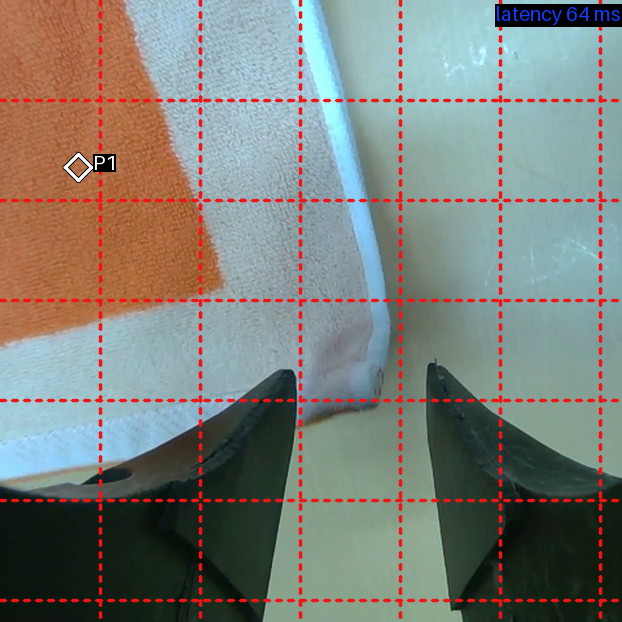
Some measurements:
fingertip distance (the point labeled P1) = 109 millimeters
